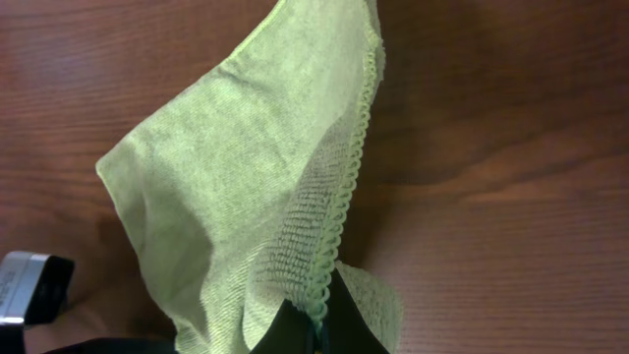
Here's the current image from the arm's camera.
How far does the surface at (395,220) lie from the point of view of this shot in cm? Around 21.6 cm
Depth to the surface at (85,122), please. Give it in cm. Around 29.0 cm
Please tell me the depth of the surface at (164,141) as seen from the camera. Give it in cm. Around 26.4 cm
